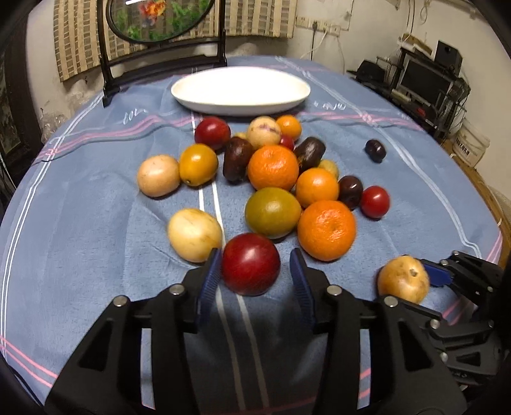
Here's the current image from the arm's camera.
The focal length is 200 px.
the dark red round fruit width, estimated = 3.5 cm
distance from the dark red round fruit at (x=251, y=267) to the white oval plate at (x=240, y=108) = 21.1 cm
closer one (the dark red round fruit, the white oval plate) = the dark red round fruit
